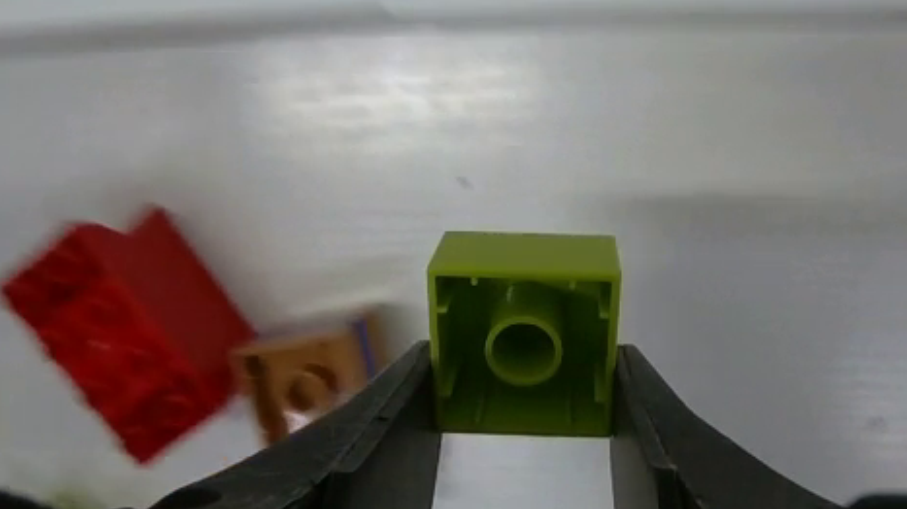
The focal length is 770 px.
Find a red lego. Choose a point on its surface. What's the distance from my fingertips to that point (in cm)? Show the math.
Where the fingertips would meet: pixel (525, 362), depth ≈ 14.9 cm
Red lego: pixel (125, 309), depth ≈ 20.4 cm
Ahead = object depth − fingertip depth = 20.4 − 14.9 = 5.5 cm
Right of the fingertips ≈ -11.0 cm
Down from the fingertips ≈ -0.7 cm
Straight-line distance = √(ahead² + right² + down²) = √(5.5² + (-11.0)² + (-0.7)²) = 12.3 cm
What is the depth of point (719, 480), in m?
0.082
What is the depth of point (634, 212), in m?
0.223
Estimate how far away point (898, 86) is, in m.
0.209
